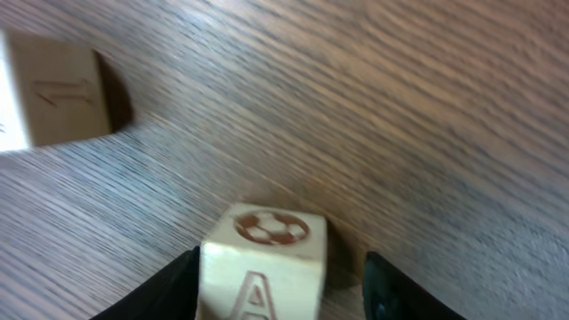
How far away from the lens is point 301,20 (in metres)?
0.084

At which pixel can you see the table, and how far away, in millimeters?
[401, 106], 85 millimeters

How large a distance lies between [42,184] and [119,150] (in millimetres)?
38

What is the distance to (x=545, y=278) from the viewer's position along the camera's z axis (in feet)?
0.295

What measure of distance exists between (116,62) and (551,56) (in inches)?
5.06

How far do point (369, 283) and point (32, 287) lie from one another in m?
0.140

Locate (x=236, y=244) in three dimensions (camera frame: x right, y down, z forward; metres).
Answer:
(-0.011, 0.021, 0.072)

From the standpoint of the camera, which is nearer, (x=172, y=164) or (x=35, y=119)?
(x=35, y=119)

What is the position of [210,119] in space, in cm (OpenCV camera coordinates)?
(-2.3, -1.3, 9.5)

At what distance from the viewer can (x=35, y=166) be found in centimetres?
10.9

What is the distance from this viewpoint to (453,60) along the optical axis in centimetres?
8.0

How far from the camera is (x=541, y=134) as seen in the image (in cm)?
8.1

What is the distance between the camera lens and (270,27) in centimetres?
8.5

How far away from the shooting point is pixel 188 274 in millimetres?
82

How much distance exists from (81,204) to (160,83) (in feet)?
0.191

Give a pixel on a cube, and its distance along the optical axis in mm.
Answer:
(262,266), 69 mm

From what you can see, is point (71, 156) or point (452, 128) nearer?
point (452, 128)

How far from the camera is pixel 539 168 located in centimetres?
8.3
